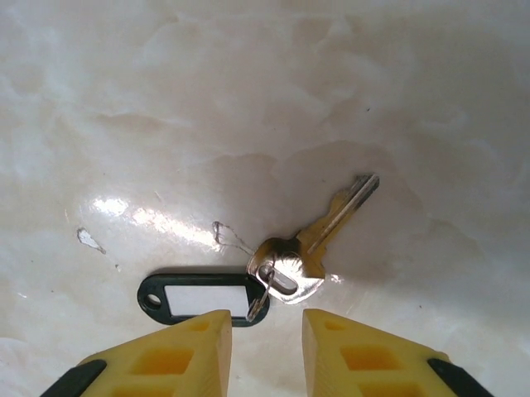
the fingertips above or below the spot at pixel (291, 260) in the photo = below
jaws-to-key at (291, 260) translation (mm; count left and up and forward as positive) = (-8, 8, 20)
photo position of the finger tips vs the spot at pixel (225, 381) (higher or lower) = higher
